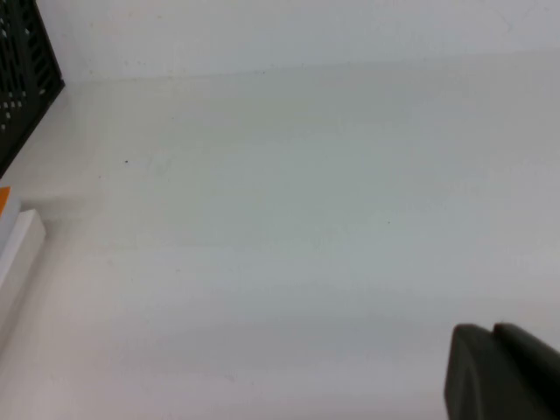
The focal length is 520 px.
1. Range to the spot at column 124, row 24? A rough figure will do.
I'd estimate 22 in.
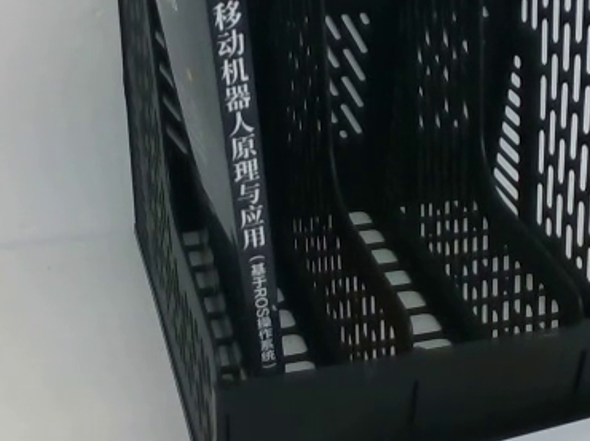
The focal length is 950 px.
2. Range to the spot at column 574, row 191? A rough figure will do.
I'd estimate 21 in.
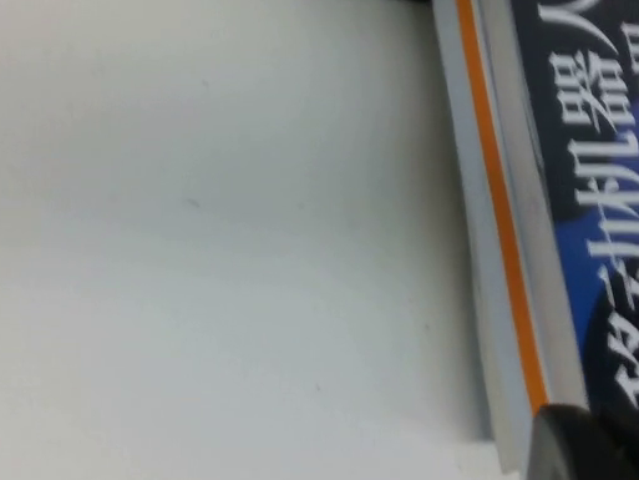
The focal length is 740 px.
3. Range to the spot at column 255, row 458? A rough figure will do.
I'd estimate 10 in.
